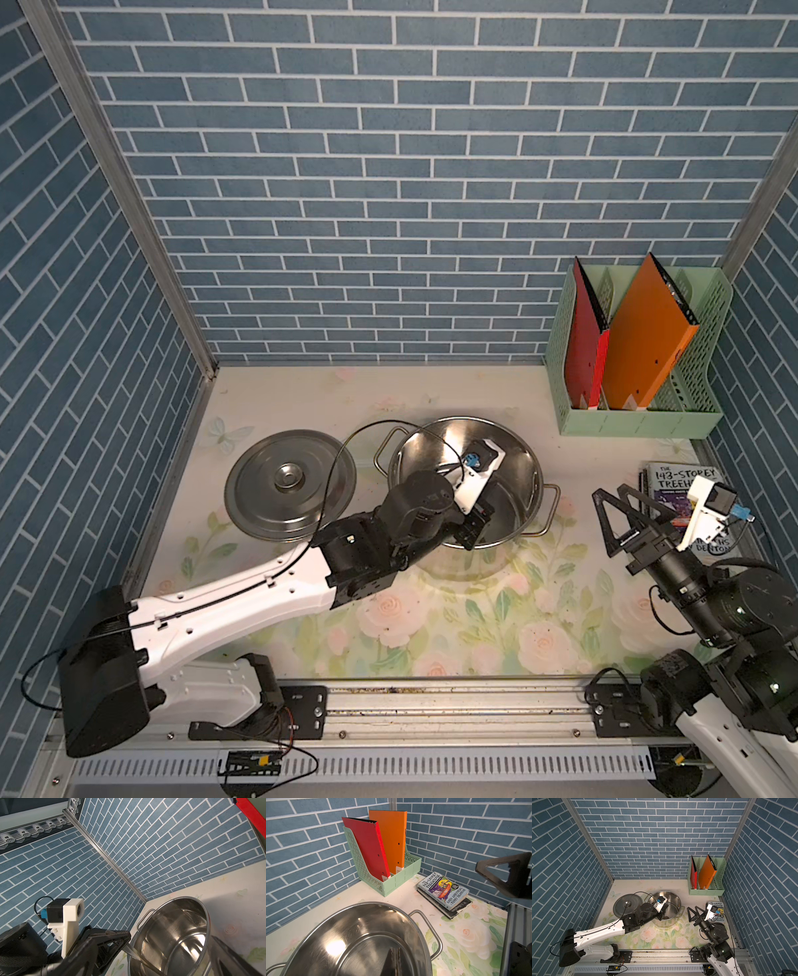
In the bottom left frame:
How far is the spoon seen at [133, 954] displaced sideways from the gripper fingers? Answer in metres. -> left by 0.035 metres
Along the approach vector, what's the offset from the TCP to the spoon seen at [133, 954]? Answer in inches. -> 3.9 inches
